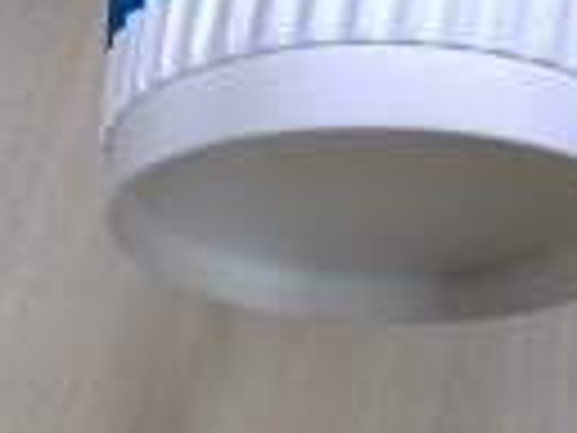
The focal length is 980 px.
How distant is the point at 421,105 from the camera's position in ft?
0.256

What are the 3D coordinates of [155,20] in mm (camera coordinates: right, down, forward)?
(-12, -18, 88)

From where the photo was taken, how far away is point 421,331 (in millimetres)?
179

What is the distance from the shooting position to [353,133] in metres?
0.080

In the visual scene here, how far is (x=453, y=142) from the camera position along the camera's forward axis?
80 millimetres

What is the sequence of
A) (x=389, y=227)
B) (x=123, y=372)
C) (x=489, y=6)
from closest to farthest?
(x=489, y=6) → (x=389, y=227) → (x=123, y=372)

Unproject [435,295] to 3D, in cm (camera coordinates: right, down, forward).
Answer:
(1.7, 0.9, 11.7)

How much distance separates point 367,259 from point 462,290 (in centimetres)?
1.3

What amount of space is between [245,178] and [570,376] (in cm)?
11.1

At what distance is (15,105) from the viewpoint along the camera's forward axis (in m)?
0.183

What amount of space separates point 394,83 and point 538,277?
4.1 centimetres

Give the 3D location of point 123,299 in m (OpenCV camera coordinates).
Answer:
(-0.030, 0.015, 0.173)

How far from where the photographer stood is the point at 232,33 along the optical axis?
83mm

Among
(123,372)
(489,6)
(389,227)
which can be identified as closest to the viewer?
(489,6)

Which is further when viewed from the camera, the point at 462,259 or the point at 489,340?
the point at 489,340

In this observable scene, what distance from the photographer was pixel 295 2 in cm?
8.1

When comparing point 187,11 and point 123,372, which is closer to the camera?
point 187,11

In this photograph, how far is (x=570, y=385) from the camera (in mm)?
180

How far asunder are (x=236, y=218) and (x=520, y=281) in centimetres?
3.4

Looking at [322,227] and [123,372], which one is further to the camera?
[123,372]

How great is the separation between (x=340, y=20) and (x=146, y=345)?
10.4cm

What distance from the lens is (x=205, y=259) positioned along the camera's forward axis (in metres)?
0.110

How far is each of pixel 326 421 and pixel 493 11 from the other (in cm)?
10.6
